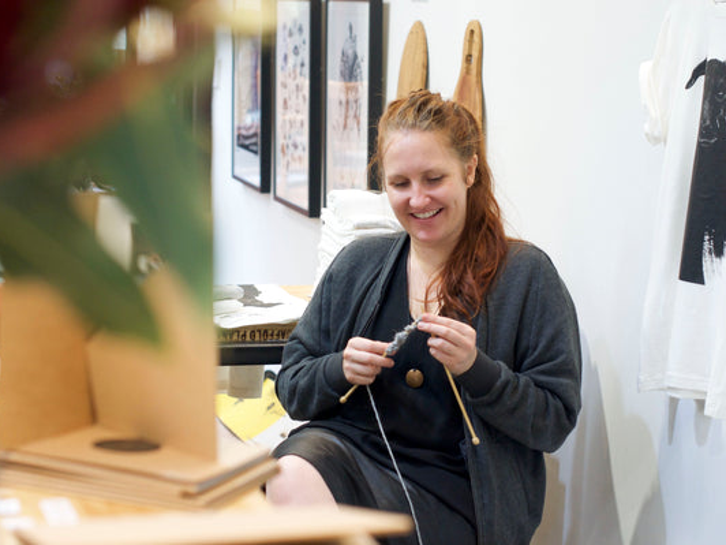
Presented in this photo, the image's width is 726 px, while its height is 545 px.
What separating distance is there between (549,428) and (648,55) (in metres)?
0.76

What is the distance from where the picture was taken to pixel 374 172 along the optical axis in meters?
3.52

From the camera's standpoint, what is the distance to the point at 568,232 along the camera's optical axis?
7.30 feet

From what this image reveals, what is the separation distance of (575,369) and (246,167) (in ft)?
12.8

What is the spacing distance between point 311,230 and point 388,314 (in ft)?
7.48

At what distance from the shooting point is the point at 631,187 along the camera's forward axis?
6.29 ft

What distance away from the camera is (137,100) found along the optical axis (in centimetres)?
21

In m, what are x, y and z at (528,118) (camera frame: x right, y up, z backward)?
(0.43, 0.40, -2.38)

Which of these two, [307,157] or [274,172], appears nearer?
[307,157]

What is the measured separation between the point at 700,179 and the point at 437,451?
0.73 meters

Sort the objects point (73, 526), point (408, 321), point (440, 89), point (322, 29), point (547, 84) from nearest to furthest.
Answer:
point (73, 526)
point (408, 321)
point (547, 84)
point (440, 89)
point (322, 29)

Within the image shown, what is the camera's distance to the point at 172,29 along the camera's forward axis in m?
0.22

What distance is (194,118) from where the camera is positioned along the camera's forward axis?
0.23 m

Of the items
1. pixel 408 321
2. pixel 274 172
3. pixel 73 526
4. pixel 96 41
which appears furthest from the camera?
pixel 274 172

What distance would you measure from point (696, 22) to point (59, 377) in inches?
53.1

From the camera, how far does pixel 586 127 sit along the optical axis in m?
2.09

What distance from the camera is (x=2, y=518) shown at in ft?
2.27

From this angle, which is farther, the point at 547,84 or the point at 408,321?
the point at 547,84

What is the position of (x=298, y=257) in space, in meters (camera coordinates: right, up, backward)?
(-0.32, 0.07, -4.51)

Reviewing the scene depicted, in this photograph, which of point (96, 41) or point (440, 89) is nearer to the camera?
point (96, 41)

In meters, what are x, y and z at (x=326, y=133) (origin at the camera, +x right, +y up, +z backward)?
(-0.15, 0.60, -3.95)

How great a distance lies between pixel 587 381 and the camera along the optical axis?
7.24ft

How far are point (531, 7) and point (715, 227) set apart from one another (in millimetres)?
1013
